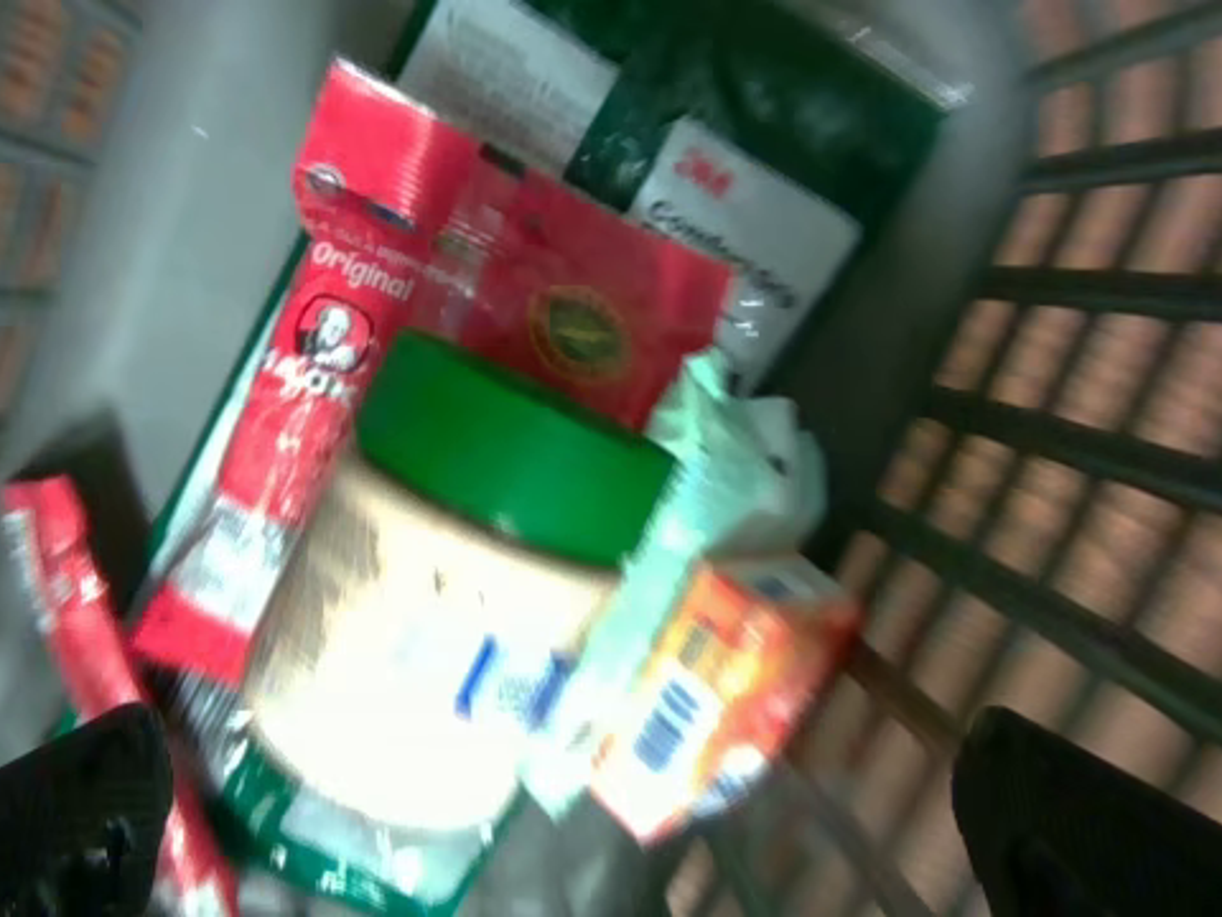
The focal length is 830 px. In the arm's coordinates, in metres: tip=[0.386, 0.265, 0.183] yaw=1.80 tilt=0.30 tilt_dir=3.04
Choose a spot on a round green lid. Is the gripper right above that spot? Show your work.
Round green lid: pixel (525, 462)
Where the gripper would land: (516, 574)
Offset right in the picture ≈ 0.002 m
Offset up in the picture ≈ 0.022 m
Picture right, in the arm's axes = (cos(yaw), sin(yaw)) = (cos(1.80), sin(1.80)) = (-0.227, 0.974)
Picture up, in the arm's axes = (-sin(yaw), cos(yaw)) = (-0.974, -0.227)
Move = offset right · picture right + offset up · picture up = 0.002 · (-0.227, 0.974) + 0.022 · (-0.974, -0.227) = (-0.022, -0.003) m
Target = tip + move = (0.386, 0.265) + (-0.022, -0.003) = (0.364, 0.262) m
Length of the move = √((-0.022)² + (-0.003)²) = 0.022 m
Lined up (within 0.02 m)? 0.022 ≥ 0.02, so no
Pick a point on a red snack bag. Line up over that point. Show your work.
Red snack bag: pixel (44, 518)
Where the gripper would land: (516, 574)
Offset right in the picture ≈ -0.124 m
Offset up in the picture ≈ -0.005 m (measured parallel to the ground, though from here the point appears above the landing spot)
Picture right, in the arm's axes = (cos(yaw), sin(yaw)) = (cos(1.80), sin(1.80)) = (-0.227, 0.974)
Picture up, in the arm's axes = (-sin(yaw), cos(yaw)) = (-0.974, -0.227)
Move = offset right · picture right + offset up · picture up = -0.124 · (-0.227, 0.974) + (-0.005) · (-0.974, -0.227) = (0.033, -0.120) m
Target = tip + move = (0.386, 0.265) + (0.033, -0.120) = (0.419, 0.145) m
Length of the move = √(0.033² + (-0.120)²) = 0.124 m
Already lined up (within 0.02 m)? 0.124 ≥ 0.02, so no
